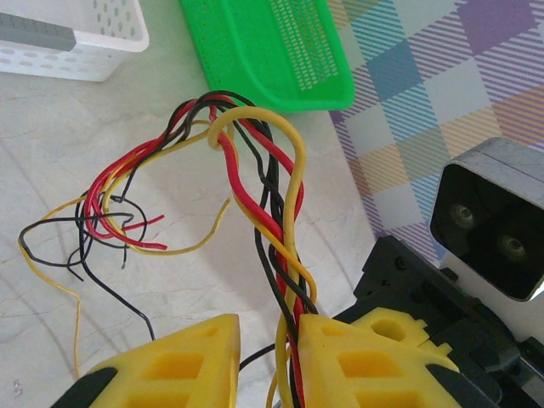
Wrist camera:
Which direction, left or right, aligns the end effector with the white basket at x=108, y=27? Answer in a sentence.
Aligning the TCP with the white basket requires a shift to the left.

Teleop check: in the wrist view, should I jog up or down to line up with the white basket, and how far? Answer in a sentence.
To line the gripper up with the white basket in its own frame, it must move 87 millimeters up.

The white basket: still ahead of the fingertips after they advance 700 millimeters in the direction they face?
No

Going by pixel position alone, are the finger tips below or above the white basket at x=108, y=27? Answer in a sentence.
The finger tips appear below the white basket at x=108, y=27 in the picture.

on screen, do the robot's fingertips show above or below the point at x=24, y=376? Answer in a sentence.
In the 2D image, the robot's fingertips are above the point at x=24, y=376.

